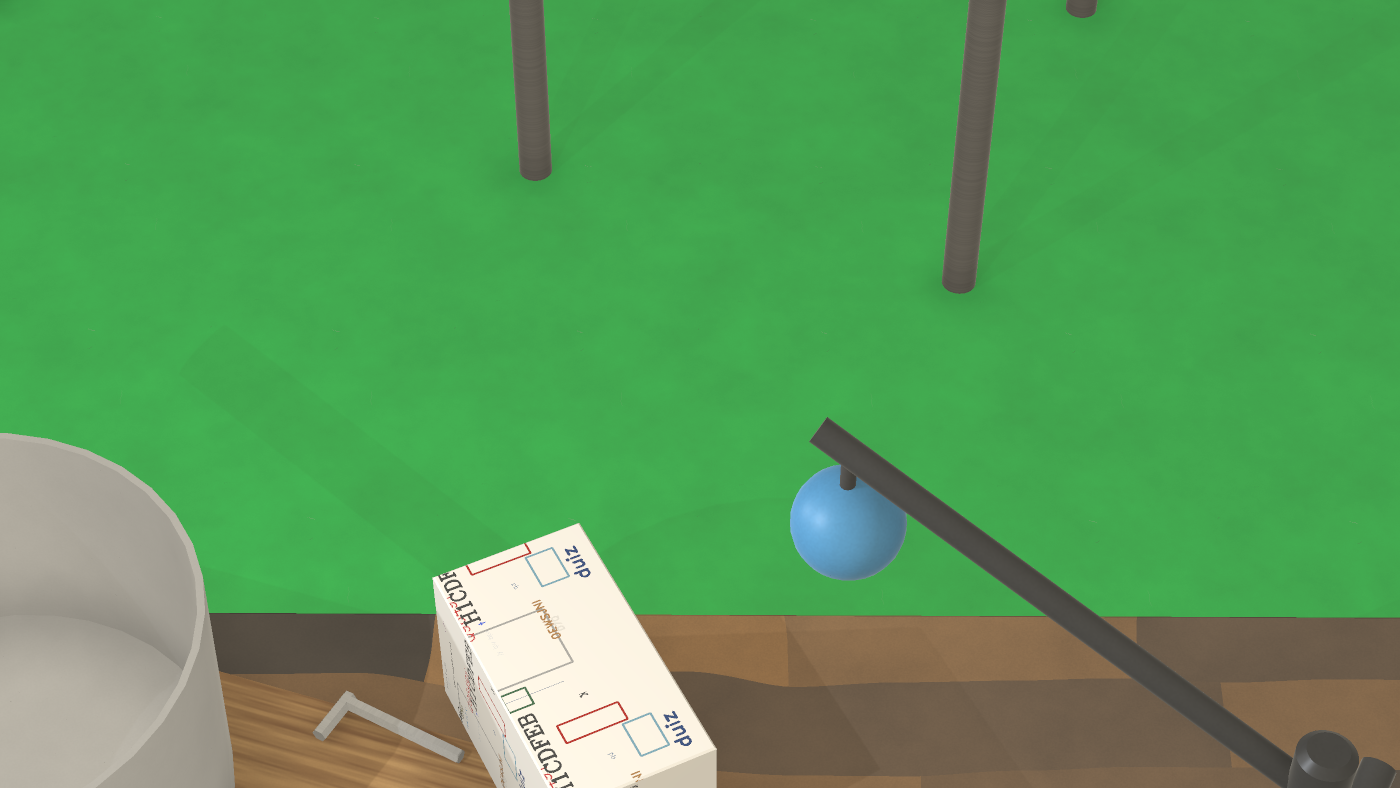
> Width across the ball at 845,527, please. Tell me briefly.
2.6cm wide.
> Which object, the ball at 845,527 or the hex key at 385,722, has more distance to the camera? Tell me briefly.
It's the hex key.
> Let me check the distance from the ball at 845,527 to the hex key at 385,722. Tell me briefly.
Somewhere around 55.8cm.
